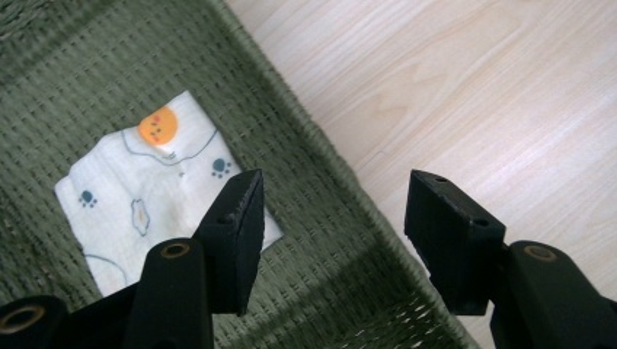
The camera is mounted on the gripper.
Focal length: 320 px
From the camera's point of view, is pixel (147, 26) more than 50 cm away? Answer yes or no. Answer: No
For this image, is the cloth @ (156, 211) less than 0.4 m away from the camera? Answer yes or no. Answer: Yes
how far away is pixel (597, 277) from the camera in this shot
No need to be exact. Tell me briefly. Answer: From where the picture was taken, pixel (597, 277) is about 26 cm away.
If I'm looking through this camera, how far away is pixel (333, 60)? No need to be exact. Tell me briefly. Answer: Pixel (333, 60) has a depth from the camera of 26 cm.
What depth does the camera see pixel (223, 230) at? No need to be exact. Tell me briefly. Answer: Measured from the camera, pixel (223, 230) is 7 cm away.
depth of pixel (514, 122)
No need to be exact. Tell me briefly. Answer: Looking through the camera, pixel (514, 122) is about 26 cm away.
